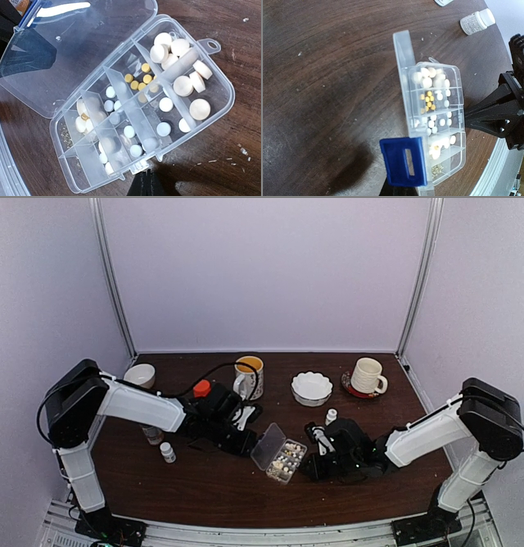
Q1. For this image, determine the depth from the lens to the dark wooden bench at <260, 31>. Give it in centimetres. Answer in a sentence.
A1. The depth of the dark wooden bench at <260, 31> is 7 cm.

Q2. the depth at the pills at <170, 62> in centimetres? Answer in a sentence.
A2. From where the picture was taken, the pills at <170, 62> are about 9 cm away.

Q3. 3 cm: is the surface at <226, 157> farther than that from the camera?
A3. Yes.

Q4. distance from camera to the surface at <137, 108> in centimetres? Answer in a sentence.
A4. From the viewpoint of this photo, the surface at <137, 108> is 10 cm away.

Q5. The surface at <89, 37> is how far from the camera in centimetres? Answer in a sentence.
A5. Looking through the camera, the surface at <89, 37> is about 10 cm away.

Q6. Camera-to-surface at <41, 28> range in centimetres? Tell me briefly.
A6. The depth at the surface at <41, 28> is 10 cm.

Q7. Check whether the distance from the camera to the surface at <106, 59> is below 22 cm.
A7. Yes.

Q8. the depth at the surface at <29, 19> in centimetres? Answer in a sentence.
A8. The surface at <29, 19> appears at a camera distance of 9 cm.

